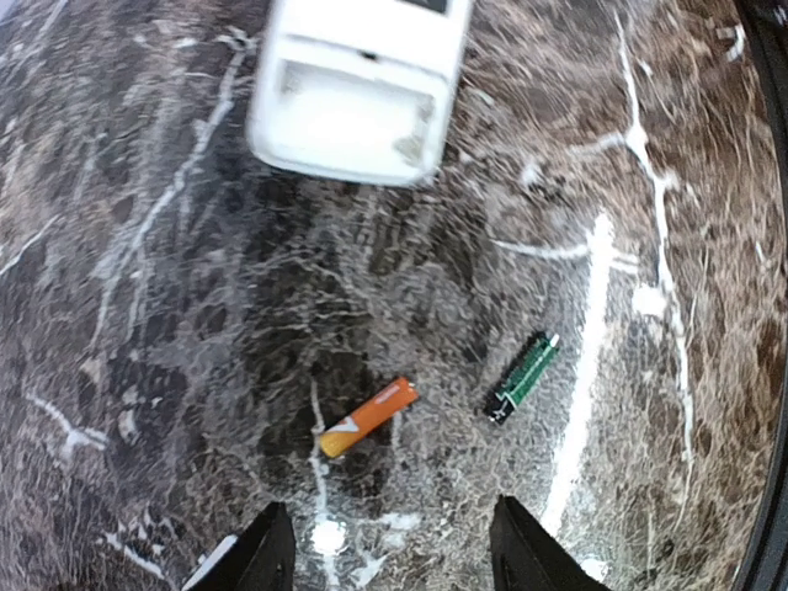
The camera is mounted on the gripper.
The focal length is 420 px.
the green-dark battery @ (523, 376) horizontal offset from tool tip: Right by 5.2 centimetres
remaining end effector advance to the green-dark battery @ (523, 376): 6.9 centimetres
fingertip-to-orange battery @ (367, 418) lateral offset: Left by 0.9 centimetres
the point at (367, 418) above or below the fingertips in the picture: Above
